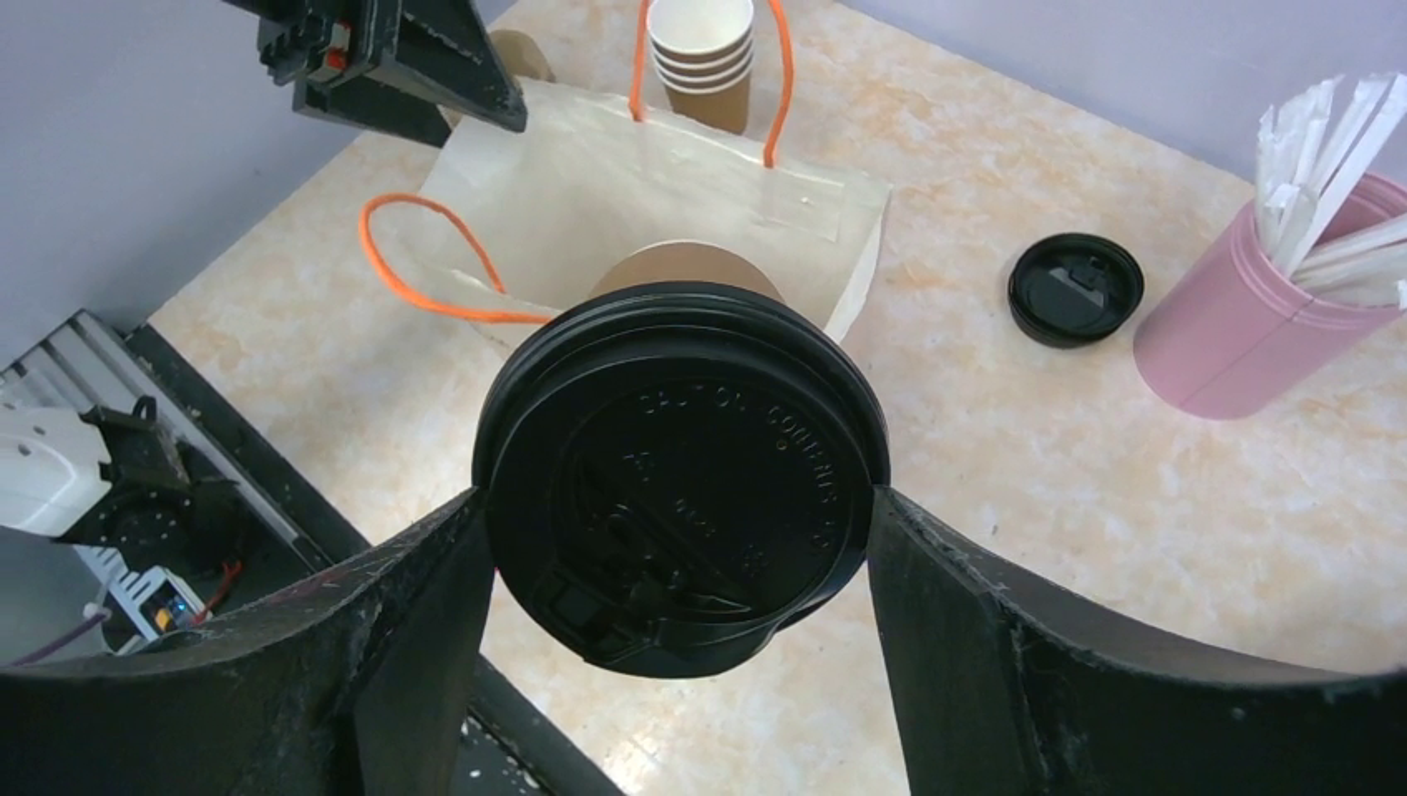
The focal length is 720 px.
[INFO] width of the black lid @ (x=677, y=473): 0.08 m.
